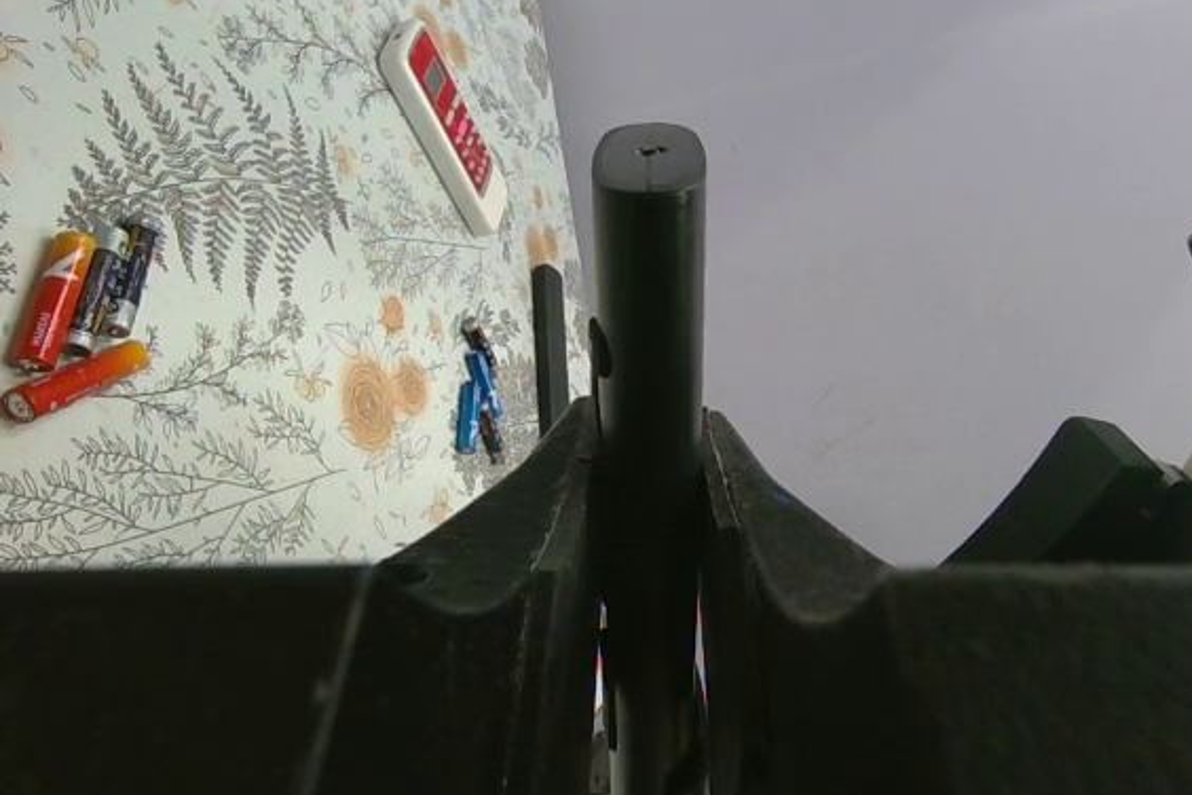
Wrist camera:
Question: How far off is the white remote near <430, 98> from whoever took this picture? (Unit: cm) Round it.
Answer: 48 cm

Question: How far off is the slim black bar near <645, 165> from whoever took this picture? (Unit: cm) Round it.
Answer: 9 cm

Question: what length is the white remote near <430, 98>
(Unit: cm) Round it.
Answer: 14 cm

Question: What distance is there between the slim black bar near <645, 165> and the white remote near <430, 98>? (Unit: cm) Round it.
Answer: 42 cm

